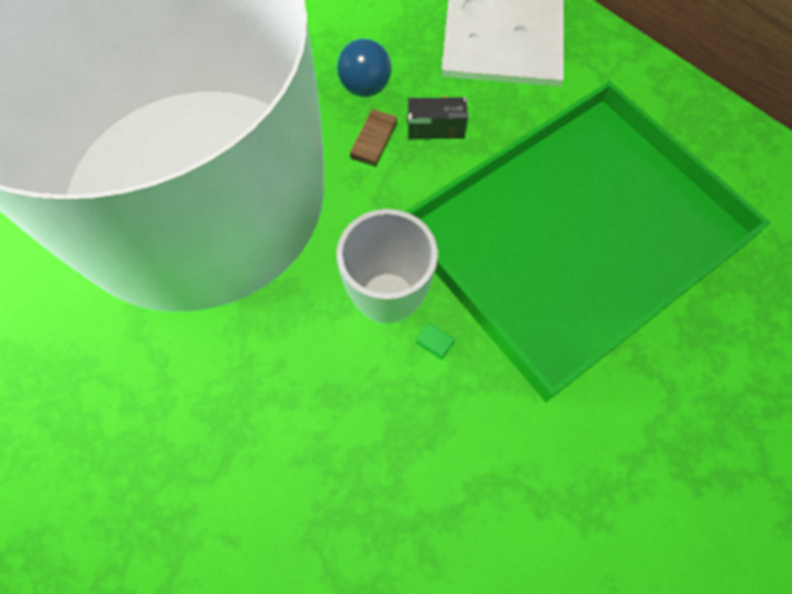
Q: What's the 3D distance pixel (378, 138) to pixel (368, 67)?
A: approx. 63 mm
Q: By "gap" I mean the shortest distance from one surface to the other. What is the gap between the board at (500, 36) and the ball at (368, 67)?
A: approx. 53 mm
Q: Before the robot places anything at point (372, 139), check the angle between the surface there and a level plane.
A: approx. 0 degrees
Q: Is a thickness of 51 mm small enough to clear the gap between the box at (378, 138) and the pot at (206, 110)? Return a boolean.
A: false
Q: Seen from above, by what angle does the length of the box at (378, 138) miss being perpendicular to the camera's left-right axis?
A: approx. 21 degrees
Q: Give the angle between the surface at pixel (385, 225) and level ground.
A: approx. 88 degrees
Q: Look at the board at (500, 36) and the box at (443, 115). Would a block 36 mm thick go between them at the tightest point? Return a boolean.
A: true
